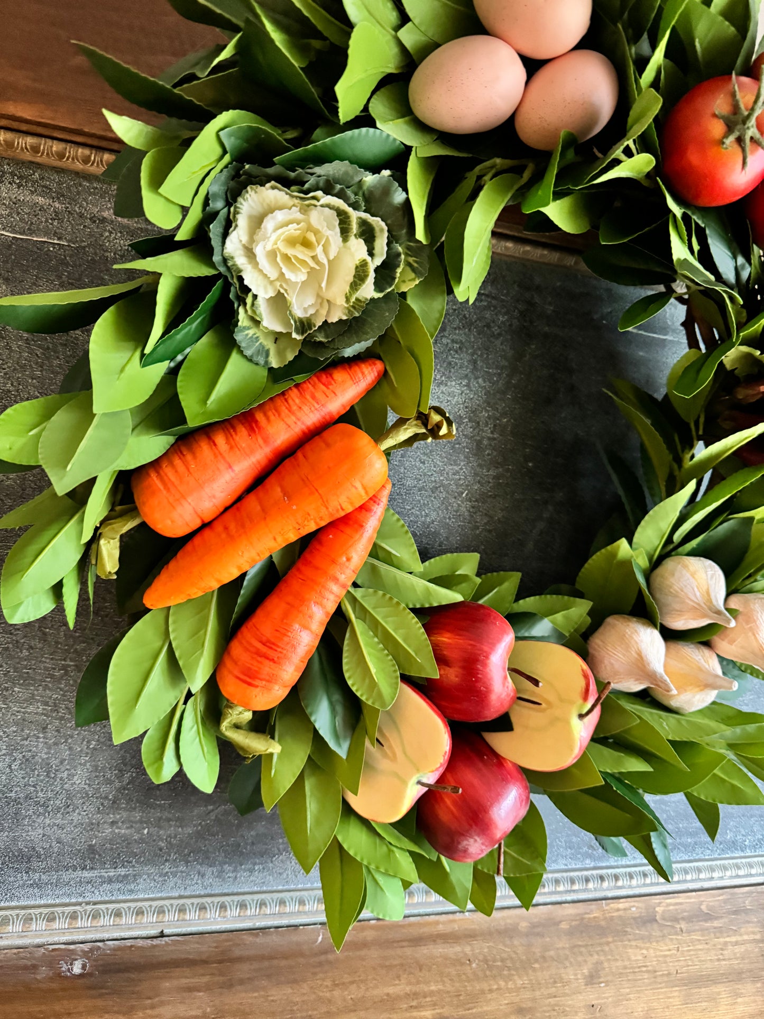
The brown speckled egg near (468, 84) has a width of 42 millimetres.
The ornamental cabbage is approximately 93 millimetres in width.
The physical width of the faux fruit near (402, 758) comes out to 66 millimetres.
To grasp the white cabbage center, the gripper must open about 68 millimetres.
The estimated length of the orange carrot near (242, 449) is 136 millimetres.
